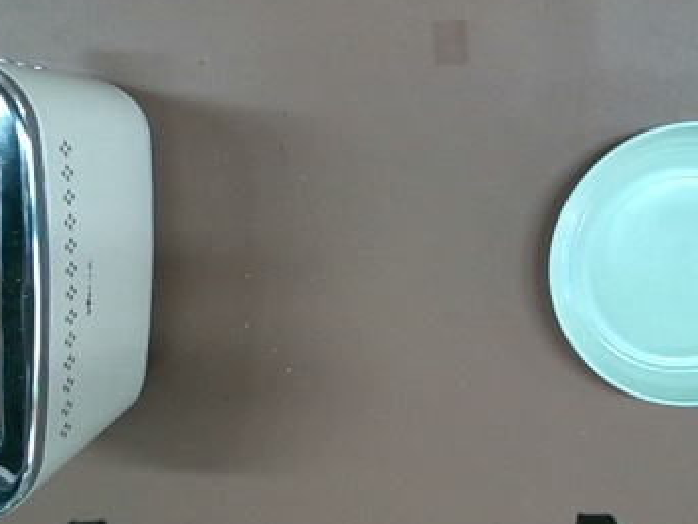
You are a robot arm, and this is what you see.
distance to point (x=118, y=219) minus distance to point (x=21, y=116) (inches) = 3.9
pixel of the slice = not visible
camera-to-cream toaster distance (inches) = 17.5
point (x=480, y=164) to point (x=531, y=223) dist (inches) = 2.2
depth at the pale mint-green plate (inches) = 21.2
